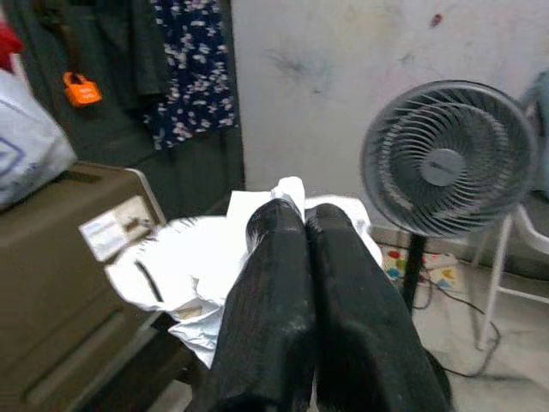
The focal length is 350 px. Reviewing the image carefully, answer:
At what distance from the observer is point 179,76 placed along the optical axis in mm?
1067

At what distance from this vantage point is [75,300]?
1.317 ft

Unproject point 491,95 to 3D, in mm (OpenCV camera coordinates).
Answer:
(321, -158, 512)

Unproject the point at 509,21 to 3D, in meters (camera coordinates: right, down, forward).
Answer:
(0.659, -0.508, 0.975)

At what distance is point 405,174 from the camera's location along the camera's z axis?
587 mm

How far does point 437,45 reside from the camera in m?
1.080

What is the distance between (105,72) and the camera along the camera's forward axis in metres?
0.900

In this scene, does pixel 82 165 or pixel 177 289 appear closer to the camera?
pixel 177 289

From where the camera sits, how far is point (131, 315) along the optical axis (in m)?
0.464

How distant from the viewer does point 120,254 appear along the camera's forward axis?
1.493ft

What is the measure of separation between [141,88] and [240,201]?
85.8 centimetres

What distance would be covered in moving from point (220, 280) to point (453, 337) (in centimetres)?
111.4

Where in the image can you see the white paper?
(190, 266)

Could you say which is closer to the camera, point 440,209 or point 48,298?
point 48,298

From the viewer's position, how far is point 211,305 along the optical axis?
111mm

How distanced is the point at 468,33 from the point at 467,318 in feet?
2.802

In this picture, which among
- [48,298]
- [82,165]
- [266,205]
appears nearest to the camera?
[266,205]

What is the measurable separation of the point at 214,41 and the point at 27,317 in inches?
39.44
